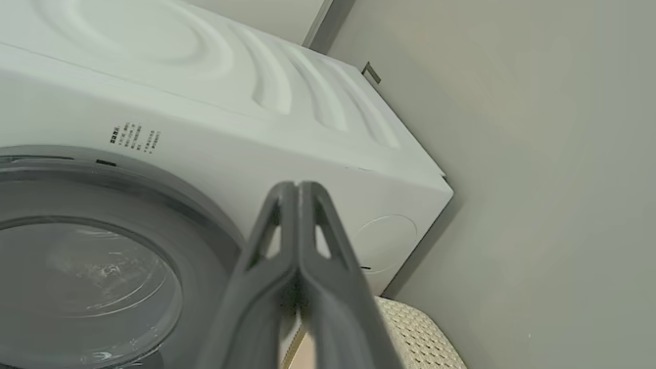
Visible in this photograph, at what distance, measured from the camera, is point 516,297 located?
530 millimetres

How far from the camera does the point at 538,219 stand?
0.537 m

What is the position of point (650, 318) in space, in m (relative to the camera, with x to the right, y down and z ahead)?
(0.263, 0.110, 0.414)

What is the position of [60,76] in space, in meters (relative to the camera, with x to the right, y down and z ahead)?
(-0.264, -0.107, 0.450)

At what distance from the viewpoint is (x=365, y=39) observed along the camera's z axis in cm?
102.1

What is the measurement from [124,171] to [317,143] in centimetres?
21.7

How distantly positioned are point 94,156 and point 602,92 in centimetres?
51.9

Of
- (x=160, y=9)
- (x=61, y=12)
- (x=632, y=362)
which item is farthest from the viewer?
(x=160, y=9)

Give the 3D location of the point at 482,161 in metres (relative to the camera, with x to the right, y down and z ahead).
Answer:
(0.193, -0.029, 0.635)

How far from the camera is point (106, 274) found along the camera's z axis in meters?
0.569

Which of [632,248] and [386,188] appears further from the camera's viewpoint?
[386,188]

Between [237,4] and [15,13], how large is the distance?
55.6cm

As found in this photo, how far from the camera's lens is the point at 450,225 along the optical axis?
649mm

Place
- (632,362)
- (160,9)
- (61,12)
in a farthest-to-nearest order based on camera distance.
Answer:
(160,9) → (61,12) → (632,362)

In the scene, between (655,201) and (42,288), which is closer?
(655,201)

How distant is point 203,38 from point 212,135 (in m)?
0.234

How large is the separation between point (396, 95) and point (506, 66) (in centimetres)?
24.1

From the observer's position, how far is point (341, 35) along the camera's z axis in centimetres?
112.2

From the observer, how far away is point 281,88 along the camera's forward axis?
2.141 feet

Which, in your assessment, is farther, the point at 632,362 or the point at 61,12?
the point at 61,12

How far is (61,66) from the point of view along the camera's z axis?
46.4 centimetres

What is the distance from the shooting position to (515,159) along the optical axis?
0.591 meters

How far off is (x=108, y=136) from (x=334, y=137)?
26.6 cm
